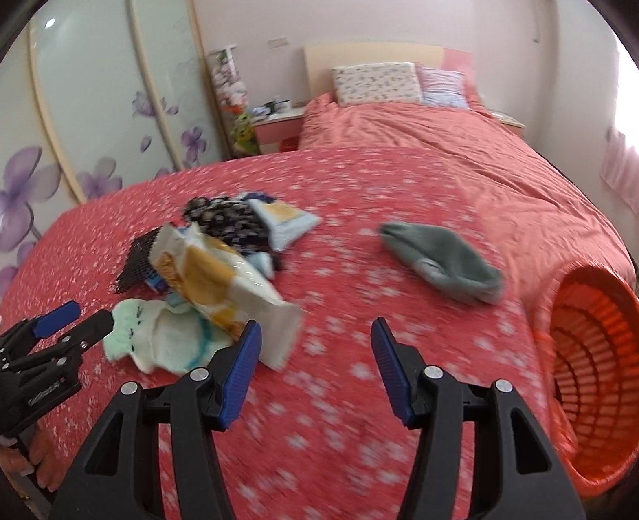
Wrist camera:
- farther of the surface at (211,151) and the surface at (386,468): surface at (211,151)
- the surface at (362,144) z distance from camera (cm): 102.2
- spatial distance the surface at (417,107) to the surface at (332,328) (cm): 183.8
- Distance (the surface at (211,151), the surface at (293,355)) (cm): 213.1
